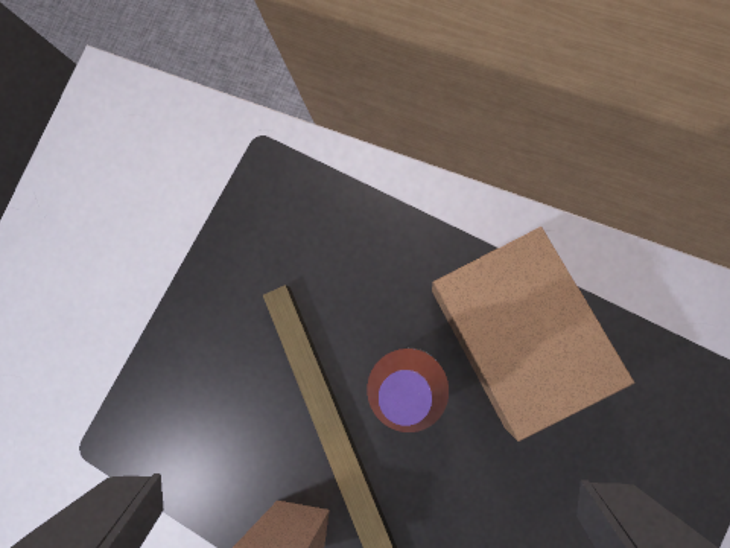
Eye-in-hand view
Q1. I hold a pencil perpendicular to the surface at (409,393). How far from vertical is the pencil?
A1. 0 deg

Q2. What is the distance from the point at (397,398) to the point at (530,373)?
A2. 5 inches

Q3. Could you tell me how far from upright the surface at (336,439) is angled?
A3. 89 deg

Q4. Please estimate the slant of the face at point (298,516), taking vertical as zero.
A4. 0 deg

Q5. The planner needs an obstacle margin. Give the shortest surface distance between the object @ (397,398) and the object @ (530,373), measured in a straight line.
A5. 1 inch

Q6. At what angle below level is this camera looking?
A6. 79 deg

